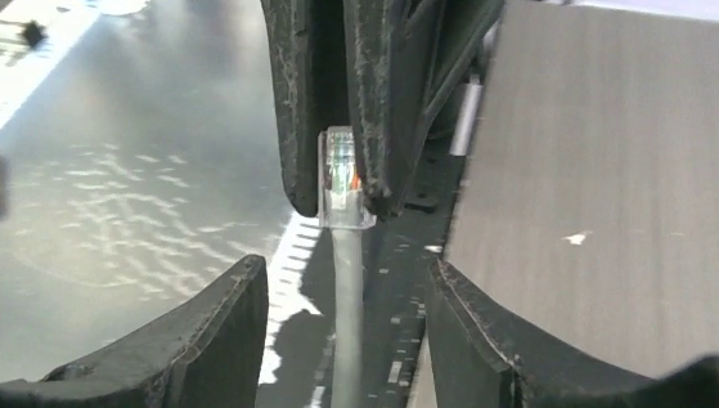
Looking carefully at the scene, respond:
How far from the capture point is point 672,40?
59.4 centimetres

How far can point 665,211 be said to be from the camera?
18.34 inches

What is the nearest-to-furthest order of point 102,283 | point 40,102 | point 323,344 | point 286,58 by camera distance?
1. point 286,58
2. point 323,344
3. point 102,283
4. point 40,102

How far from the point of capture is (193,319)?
0.098m

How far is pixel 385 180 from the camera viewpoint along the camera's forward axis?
0.113 m

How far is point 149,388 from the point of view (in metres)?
0.065

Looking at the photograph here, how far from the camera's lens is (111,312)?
0.435m

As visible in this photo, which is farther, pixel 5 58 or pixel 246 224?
pixel 5 58

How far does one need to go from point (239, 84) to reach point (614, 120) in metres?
0.376

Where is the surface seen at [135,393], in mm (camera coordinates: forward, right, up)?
(60, -24, -21)

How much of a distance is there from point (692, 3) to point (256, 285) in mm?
743

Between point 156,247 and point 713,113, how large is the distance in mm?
528

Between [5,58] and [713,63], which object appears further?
[5,58]

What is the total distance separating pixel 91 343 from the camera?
0.420 meters

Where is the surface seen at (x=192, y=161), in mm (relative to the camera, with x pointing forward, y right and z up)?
(523, -157, 40)

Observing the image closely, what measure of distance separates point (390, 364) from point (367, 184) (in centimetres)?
31.1

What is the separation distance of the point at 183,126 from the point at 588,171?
38.6cm

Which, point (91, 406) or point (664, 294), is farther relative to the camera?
point (664, 294)

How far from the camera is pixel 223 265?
1.489ft

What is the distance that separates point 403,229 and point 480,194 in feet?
0.254

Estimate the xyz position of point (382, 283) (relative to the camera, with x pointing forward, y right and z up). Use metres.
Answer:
(0.439, 0.018, -0.063)

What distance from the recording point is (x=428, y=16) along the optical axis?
0.433 feet

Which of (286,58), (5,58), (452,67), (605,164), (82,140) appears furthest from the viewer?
(5,58)
